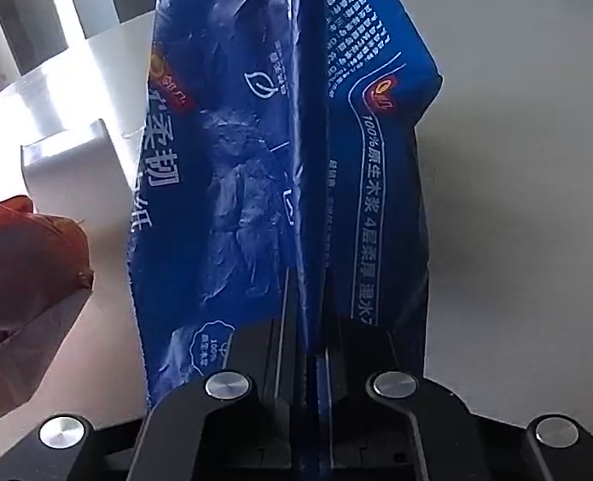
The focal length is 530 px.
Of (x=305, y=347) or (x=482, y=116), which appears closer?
(x=305, y=347)

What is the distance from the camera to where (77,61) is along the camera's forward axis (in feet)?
1.826

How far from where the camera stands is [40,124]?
45.5 cm

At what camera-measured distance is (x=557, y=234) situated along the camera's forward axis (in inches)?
9.79

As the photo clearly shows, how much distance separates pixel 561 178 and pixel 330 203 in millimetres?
216

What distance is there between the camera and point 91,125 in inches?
12.00

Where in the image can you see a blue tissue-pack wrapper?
[282,129]

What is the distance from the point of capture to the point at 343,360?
0.313ft

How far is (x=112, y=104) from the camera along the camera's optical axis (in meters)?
0.454

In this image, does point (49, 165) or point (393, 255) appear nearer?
point (393, 255)

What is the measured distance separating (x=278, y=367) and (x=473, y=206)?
21.2 cm

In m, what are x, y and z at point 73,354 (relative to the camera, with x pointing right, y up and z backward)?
(-0.114, -0.062, -0.253)

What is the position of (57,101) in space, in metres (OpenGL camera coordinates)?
(-0.246, 0.135, -0.485)

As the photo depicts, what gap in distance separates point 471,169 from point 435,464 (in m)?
0.255

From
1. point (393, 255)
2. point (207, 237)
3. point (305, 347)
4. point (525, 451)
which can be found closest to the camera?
point (525, 451)

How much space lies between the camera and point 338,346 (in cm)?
9.9

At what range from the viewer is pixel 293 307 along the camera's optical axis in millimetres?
109

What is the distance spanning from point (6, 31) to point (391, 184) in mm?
2158
